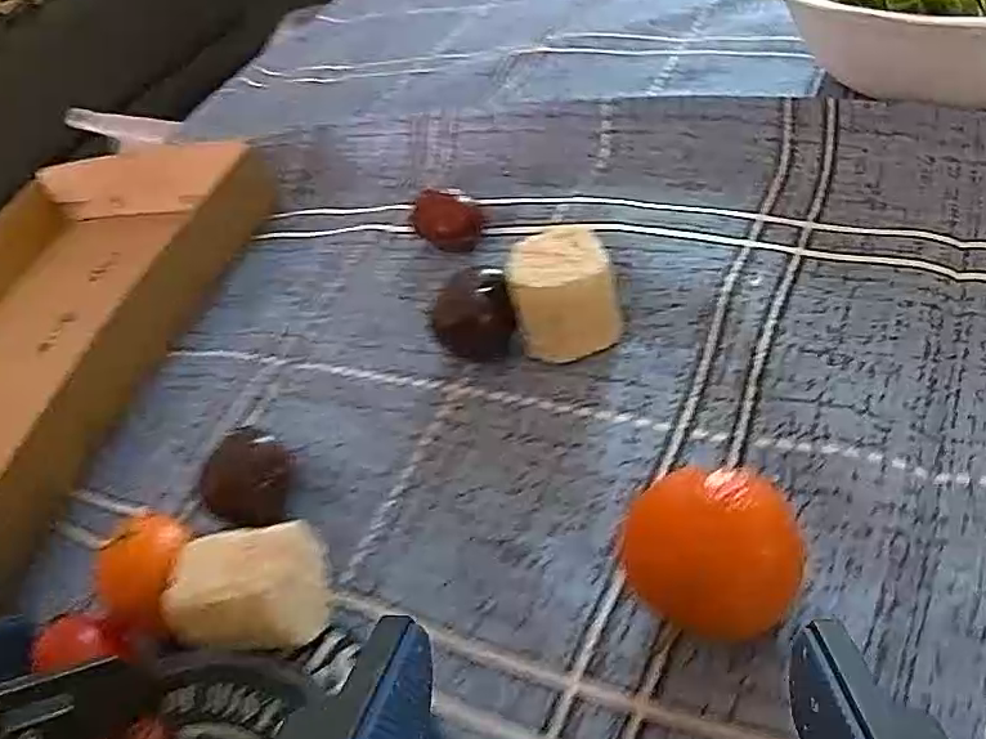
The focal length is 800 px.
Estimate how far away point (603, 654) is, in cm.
16.6
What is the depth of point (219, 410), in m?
0.25
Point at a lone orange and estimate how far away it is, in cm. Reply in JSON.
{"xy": [712, 549], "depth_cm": 14.3}
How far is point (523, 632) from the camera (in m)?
0.17
